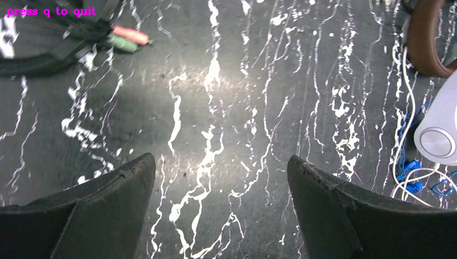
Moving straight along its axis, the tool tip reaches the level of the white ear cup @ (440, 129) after 13.7 centimeters.
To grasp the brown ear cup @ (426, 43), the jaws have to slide right.
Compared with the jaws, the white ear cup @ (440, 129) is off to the right.
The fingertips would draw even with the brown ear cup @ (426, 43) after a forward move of 21.9 centimeters.
